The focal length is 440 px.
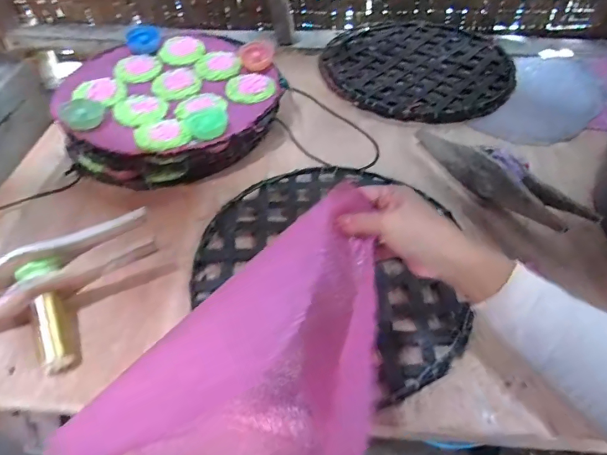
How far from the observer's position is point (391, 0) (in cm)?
99.2

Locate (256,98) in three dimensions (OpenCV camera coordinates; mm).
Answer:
(-78, -216, 731)

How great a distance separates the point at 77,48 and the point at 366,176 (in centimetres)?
85.2

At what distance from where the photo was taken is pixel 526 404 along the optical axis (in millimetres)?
465

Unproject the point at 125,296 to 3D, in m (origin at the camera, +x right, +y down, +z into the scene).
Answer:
(-0.217, 0.085, 0.557)

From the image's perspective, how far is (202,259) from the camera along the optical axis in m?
0.588

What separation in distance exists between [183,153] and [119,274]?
189 millimetres

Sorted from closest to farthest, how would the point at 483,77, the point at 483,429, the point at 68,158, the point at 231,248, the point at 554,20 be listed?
the point at 483,429 < the point at 231,248 < the point at 68,158 < the point at 483,77 < the point at 554,20

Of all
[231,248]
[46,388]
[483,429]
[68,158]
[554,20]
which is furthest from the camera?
[554,20]

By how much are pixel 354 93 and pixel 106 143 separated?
0.428m

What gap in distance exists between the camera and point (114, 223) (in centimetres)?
54.5

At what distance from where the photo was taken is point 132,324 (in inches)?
21.22

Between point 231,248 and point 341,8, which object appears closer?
point 231,248

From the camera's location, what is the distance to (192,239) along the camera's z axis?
0.634 metres

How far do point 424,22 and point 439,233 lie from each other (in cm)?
80.2

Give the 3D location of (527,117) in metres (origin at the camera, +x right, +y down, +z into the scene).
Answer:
(0.412, -0.203, 0.784)

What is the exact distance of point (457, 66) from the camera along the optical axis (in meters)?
0.852

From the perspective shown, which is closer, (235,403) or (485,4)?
(235,403)

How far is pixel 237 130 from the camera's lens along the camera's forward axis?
2.191 feet

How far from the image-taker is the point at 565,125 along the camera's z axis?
30.08 inches

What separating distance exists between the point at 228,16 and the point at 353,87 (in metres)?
0.455

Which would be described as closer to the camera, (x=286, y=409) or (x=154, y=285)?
(x=286, y=409)

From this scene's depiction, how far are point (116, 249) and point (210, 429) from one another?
270 millimetres
